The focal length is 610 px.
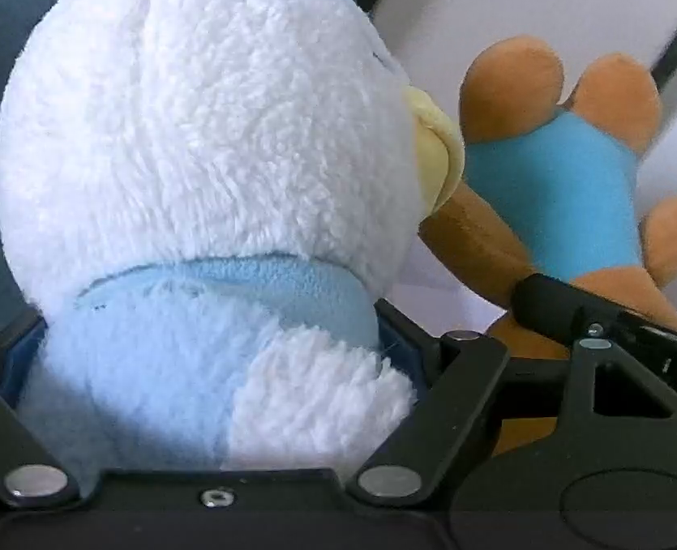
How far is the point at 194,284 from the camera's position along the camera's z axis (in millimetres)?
99

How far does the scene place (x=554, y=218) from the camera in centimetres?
24.1

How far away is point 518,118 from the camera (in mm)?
255

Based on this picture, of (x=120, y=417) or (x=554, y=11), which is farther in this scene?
(x=554, y=11)

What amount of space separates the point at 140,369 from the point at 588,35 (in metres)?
0.500

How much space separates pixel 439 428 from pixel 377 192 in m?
0.053

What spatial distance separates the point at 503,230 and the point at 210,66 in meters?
0.165

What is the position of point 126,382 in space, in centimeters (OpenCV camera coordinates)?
(-3.3, 1.8, 9.3)

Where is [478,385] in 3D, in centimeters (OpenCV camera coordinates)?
(2.2, 1.7, 9.1)

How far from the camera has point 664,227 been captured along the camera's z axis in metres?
0.234

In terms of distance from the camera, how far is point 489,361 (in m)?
0.100

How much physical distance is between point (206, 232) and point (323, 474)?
0.050 meters

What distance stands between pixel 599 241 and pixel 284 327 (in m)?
0.175

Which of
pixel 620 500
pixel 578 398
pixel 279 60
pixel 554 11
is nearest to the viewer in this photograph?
pixel 620 500

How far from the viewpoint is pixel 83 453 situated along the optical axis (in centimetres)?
8.9

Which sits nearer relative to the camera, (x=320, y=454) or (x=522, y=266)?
(x=320, y=454)

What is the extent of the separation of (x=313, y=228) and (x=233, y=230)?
14mm

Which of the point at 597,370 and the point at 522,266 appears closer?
the point at 597,370

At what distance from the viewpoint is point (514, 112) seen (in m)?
0.255

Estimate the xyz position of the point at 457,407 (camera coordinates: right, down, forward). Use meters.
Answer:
(0.017, 0.019, 0.085)

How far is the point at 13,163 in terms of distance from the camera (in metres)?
0.107

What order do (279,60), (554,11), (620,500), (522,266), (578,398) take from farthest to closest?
(554,11) → (522,266) → (279,60) → (578,398) → (620,500)

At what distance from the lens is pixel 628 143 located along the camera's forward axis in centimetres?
24.9
